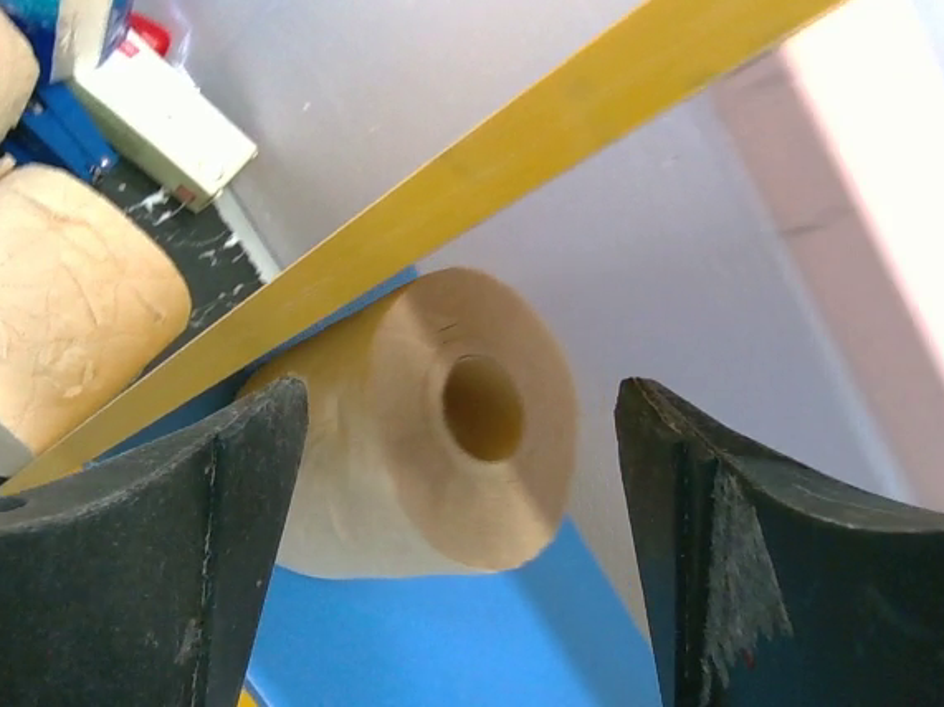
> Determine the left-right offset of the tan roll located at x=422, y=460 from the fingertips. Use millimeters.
Left: 16 millimeters
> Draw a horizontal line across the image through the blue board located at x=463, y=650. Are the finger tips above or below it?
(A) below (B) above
(B) above
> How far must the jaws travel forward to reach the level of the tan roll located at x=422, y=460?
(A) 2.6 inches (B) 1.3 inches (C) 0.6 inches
(C) 0.6 inches
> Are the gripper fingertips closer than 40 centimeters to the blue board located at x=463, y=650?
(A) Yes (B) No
(A) Yes
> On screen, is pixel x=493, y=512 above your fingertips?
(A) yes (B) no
(B) no
